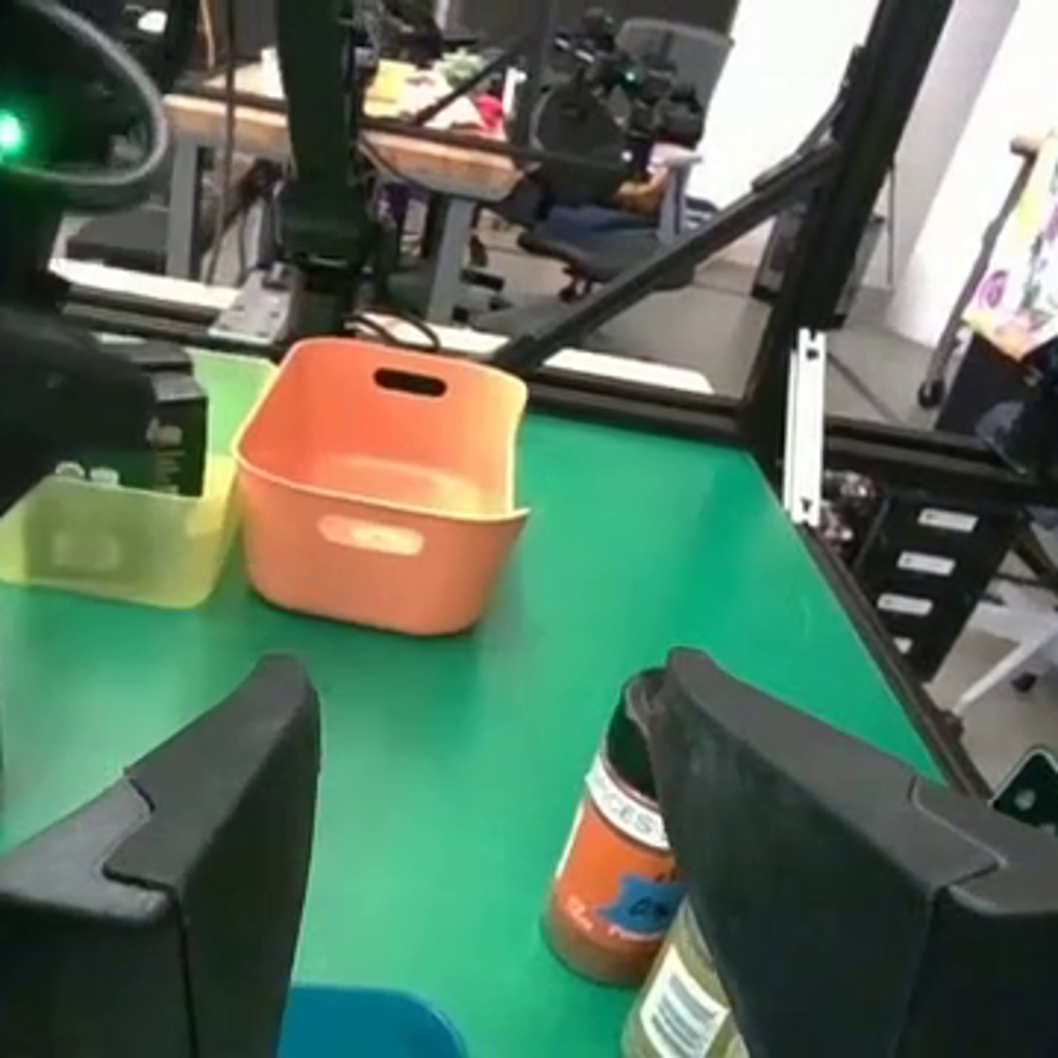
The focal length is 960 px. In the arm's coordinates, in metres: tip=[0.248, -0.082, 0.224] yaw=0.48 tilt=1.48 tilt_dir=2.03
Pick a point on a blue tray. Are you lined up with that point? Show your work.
Blue tray: pixel (368, 1012)
Where the gripper would land if it went straight down: below the picture
Offset right in the picture ≈ 0.015 m
Offset up in the picture ≈ 0.072 m
Picture right, in the arm's axes = (cos(yaw), sin(yaw)) = (cos(0.48), sin(0.48)) = (0.887, 0.462)
Picture up, in the arm's axes = (-sin(yaw), cos(yaw)) = (-0.462, 0.887)
Move = offset right × picture right + offset up × picture up = 0.015 × (0.887, 0.462) + 0.072 × (-0.462, 0.887) = (-0.020, 0.071) m
New position = tip + move = (0.248, -0.082) + (-0.020, 0.071) = (0.228, -0.011) m
Length of the move = √((-0.020)² + 0.071²) = 0.074 m
Lined up (within 0.02 m)? 0.074 ≥ 0.02, so no
